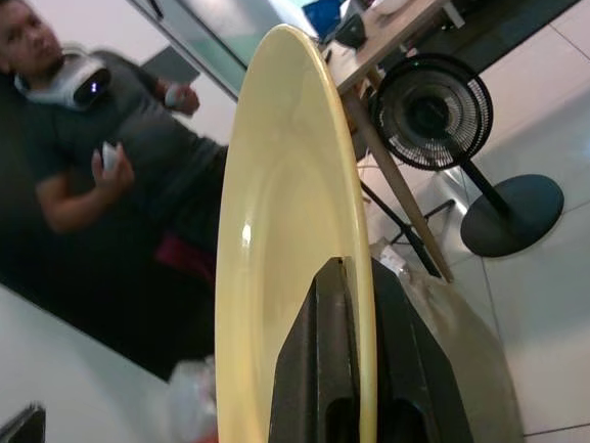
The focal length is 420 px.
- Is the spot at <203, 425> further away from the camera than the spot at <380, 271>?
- Yes
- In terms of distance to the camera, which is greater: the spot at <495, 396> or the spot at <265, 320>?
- The spot at <495, 396>
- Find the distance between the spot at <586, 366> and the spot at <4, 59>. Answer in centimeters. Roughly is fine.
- 155 centimetres
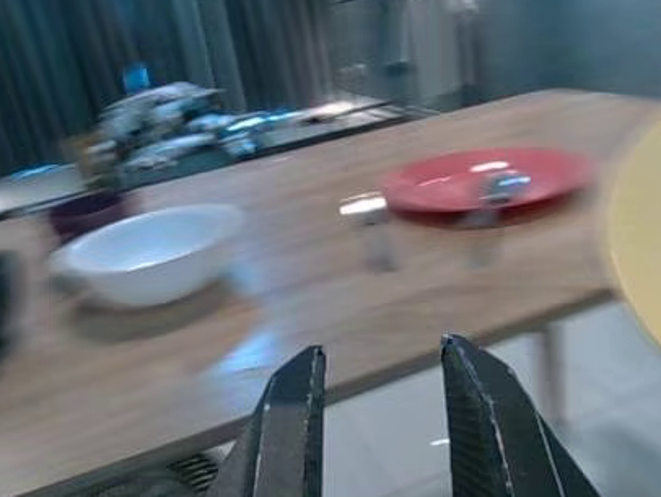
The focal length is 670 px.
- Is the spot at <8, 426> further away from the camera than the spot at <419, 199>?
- No
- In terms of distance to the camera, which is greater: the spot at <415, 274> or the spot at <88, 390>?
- The spot at <415, 274>
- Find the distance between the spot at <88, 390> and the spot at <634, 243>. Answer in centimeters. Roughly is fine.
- 34 centimetres
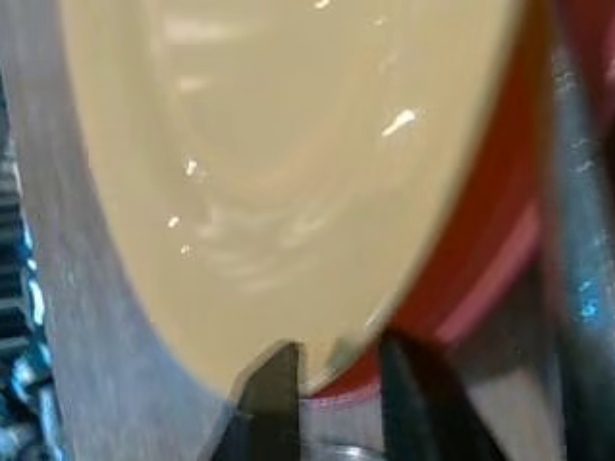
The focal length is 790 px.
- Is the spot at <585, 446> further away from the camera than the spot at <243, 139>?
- No
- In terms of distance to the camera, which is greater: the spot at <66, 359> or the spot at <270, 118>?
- The spot at <66, 359>
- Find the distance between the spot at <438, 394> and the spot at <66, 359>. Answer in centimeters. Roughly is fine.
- 41 centimetres
